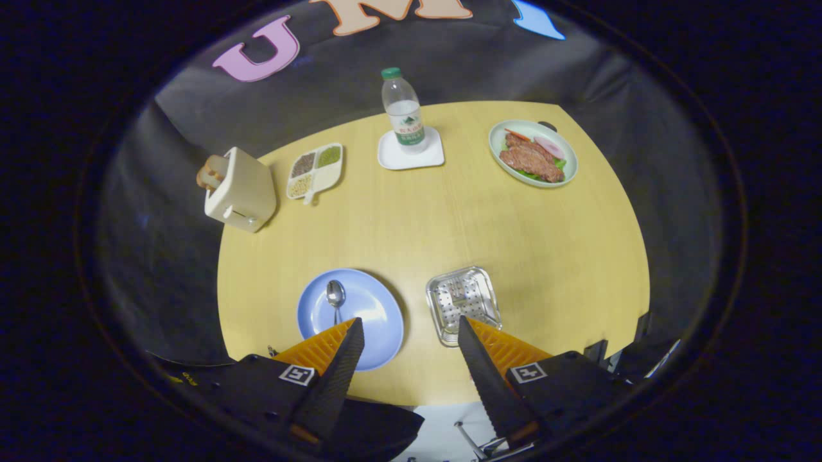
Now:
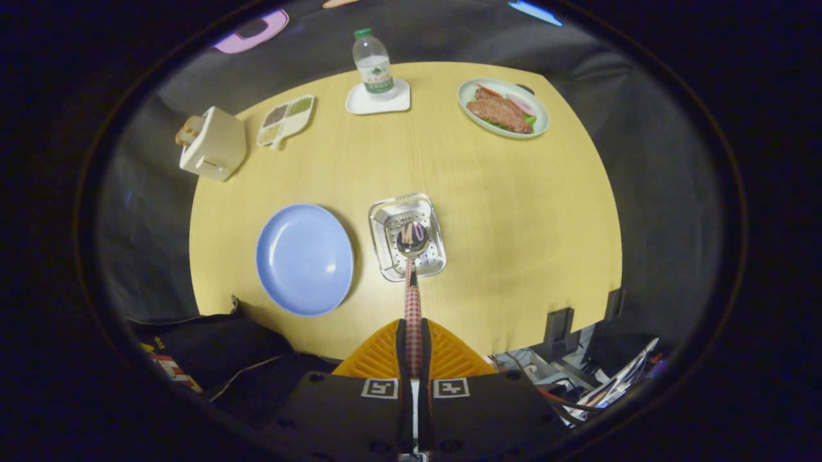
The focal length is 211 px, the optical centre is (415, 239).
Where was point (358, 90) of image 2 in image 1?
[388, 139]
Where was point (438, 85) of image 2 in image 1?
[466, 133]
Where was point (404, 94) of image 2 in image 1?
[436, 145]
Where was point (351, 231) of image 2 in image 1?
[398, 295]
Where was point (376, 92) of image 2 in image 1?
[408, 144]
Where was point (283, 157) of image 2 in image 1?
[318, 214]
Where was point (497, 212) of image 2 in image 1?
[539, 267]
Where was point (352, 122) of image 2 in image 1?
[387, 178]
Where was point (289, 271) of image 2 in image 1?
hidden
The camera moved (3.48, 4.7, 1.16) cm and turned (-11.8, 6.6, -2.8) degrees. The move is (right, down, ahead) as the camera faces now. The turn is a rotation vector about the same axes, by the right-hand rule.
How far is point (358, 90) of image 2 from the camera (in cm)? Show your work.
Match in image 1: (388, 139)
Lens distortion: too large to triangulate
Estimated depth ≈ 35.8 cm
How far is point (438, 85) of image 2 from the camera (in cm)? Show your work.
Match in image 1: (466, 133)
Lens distortion: too large to triangulate
Estimated depth ≈ 35.4 cm
